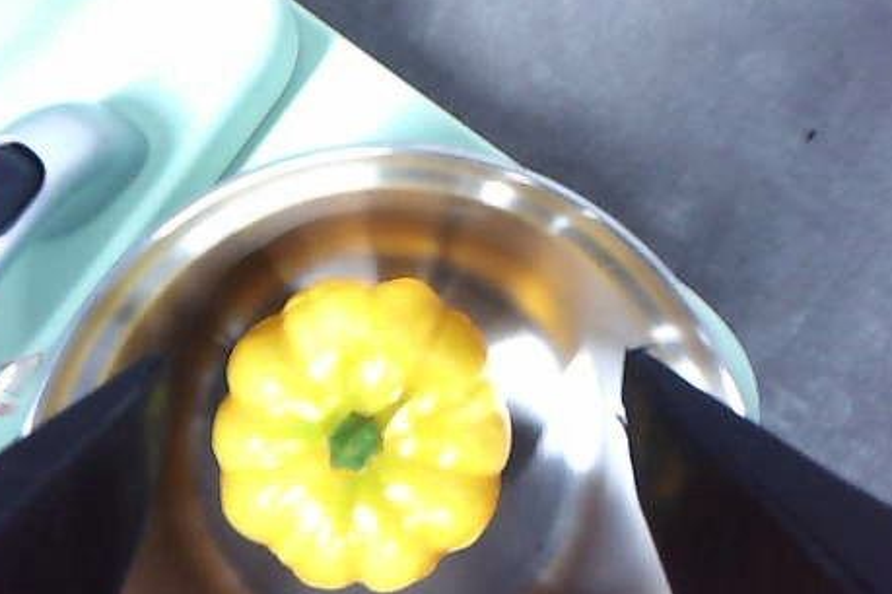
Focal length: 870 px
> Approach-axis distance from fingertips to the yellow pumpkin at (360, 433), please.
approx. 2.8 in
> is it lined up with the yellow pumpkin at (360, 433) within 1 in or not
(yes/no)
no
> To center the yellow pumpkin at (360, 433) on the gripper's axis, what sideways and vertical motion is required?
left 0.3 in; down 2.5 in
